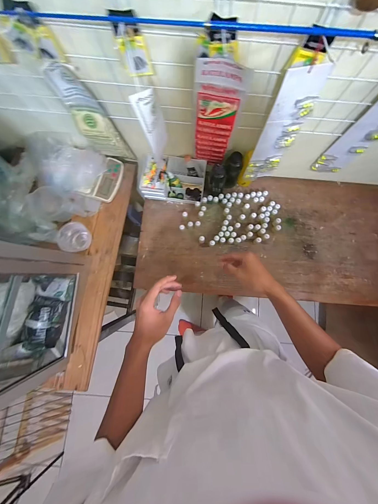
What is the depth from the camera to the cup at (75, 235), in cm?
72.5
